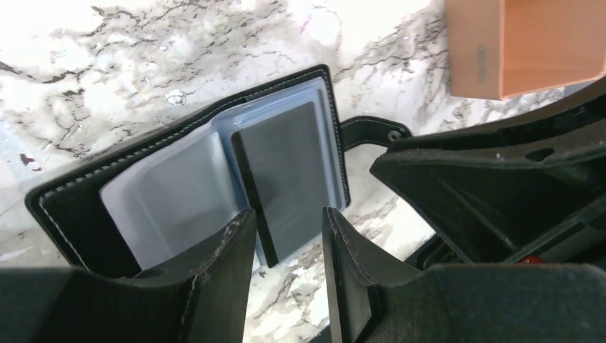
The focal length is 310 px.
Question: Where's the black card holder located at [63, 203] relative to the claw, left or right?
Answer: The lateral correction needed for the black card holder located at [63, 203] is to the left.

